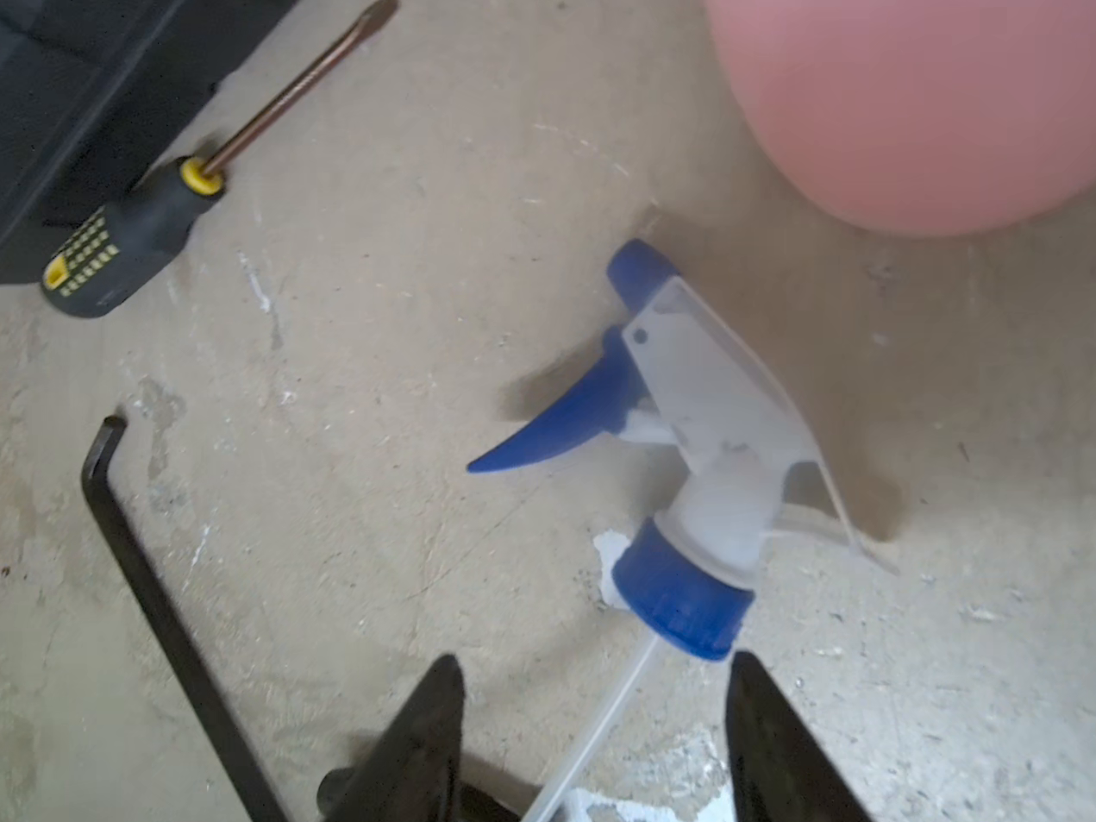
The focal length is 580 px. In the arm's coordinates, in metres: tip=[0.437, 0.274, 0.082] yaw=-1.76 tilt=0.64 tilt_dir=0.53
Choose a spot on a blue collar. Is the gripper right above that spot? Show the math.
Blue collar: at (680, 603)
Going straight down, the gripper lands at: (661, 611)
Error right in the image ≈ 0.004 m
Error up in the image ≈ 0.002 m
Image right, in the arm's axes = (cos(yaw), sin(yaw)) = (cos(-1.76), sin(-1.76)) = (-0.188, -0.982)
Image up, in the arm's axes = (-sin(yaw), cos(yaw)) = (0.982, -0.188)
Move = error right * image right + error up * image up = 0.004 * (-0.188, -0.982) + 0.002 * (0.982, -0.188) = (0.001, -0.004) m
New position = tip + move = (0.437, 0.274) + (0.001, -0.004) = (0.438, 0.270) m
Length of the move = sqrt(0.001^2 + (-0.004)^2) = 0.004 m
Lined up (within 0.02 m)? 0.004 < 0.02, so yes
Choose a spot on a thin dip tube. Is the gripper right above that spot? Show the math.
Thin dip tube: at (598, 730)
Going straight down, the gripper lands at: (661, 611)
Error right in the image ≈ -0.030 m
Error up in the image ≈ -0.047 m
Image right, in the arm's axes = (cos(yaw), sin(yaw)) = (cos(-1.76), sin(-1.76)) = (-0.188, -0.982)
Image up, in the arm's axes = (-sin(yaw), cos(yaw)) = (0.982, -0.188)
Move = error right * image right + error up * image up = -0.030 * (-0.188, -0.982) + (-0.047) * (0.982, -0.188) = (-0.041, 0.038) m
New position = tip + move = (0.437, 0.274) + (-0.041, 0.038) = (0.396, 0.312) m
Length of the move = sqrt((-0.041)^2 + 0.038^2) = 0.056 m
Lined up (within 0.02 m)? 0.056 >= 0.02, so no
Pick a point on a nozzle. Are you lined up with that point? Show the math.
Nozzle: at (698, 423)
Going straight down, the gripper lands at: (661, 611)
Error right in the image ≈ 0.004 m
Error up in the image ≈ 0.036 m
Image right, in the arm's axes = (cos(yaw), sin(yaw)) = (cos(-1.76), sin(-1.76)) = (-0.188, -0.982)
Image up, in the arm's axes = (-sin(yaw), cos(yaw)) = (0.982, -0.188)
Move = error right * image right + error up * image up = 0.004 * (-0.188, -0.982) + 0.036 * (0.982, -0.188) = (0.035, -0.011) m
New position = tip + move = (0.437, 0.274) + (0.035, -0.011) = (0.472, 0.263) m
Length of the move = sqrt(0.035^2 + (-0.011)^2) = 0.037 m
Lined up (within 0.02 m)? 0.037 >= 0.02, so no
